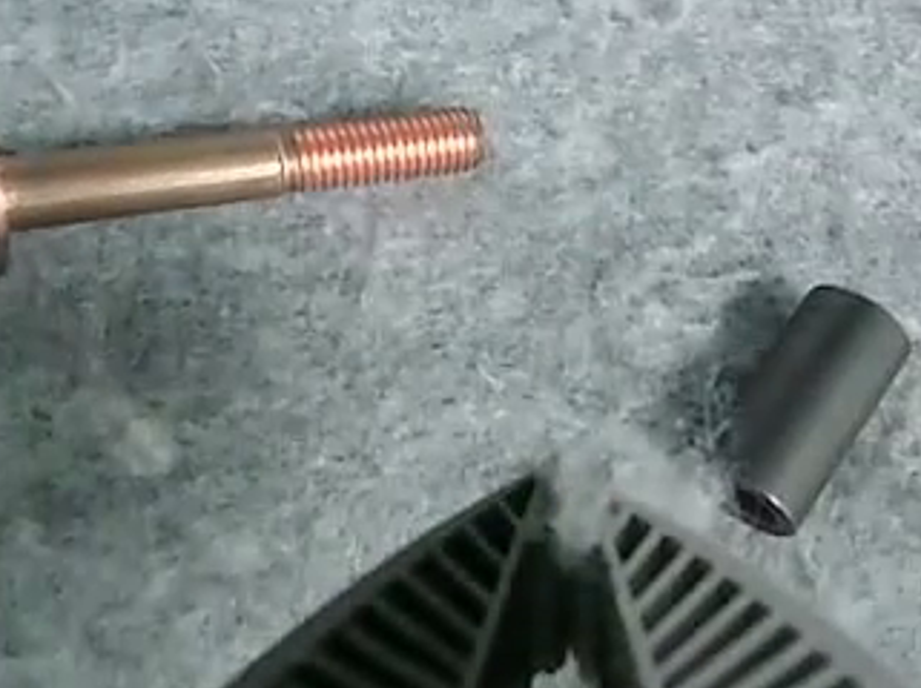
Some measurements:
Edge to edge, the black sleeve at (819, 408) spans 0.018 meters.
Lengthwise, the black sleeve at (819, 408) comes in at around 0.037 meters.
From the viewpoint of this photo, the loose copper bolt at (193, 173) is 0.174 meters away.
